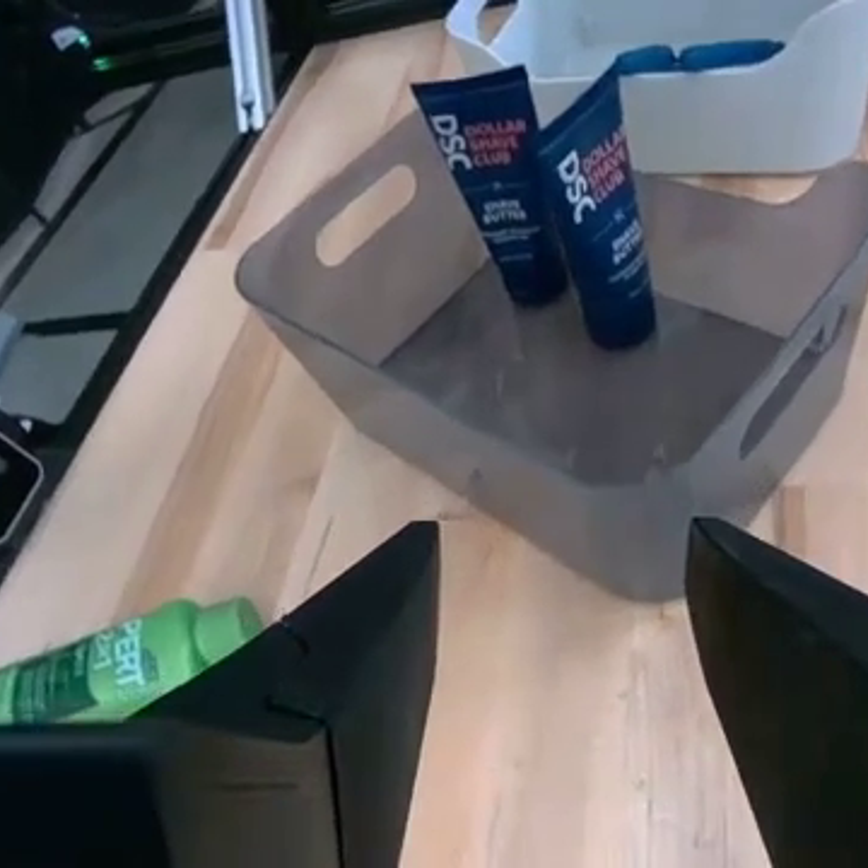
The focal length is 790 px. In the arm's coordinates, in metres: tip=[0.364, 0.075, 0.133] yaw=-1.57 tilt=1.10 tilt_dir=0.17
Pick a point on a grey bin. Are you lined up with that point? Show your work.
Grey bin: at (567, 384)
Spot straight below the gripper: (707, 823)
Offset right in the picture ≈ -0.028 m
Offset up in the picture ≈ 0.165 m
Picture right, in the arm's axes = (cos(yaw), sin(yaw)) = (cos(-1.57), sin(-1.57)) = (0.001, -1.000)
Picture up, in the arm's axes = (-sin(yaw), cos(yaw)) = (1.000, 0.001)
Move = offset right · picture right + offset up · picture up = -0.028 · (0.001, -1.000) + 0.165 · (1.000, 0.001) = (0.165, 0.028) m
Goal = tip + move = (0.364, 0.075) + (0.165, 0.028) = (0.529, 0.103) m
Distance to move = √(0.165² + 0.028²) = 0.167 m
Lined up (within 0.02 m)? 0.167 ≥ 0.02, so no
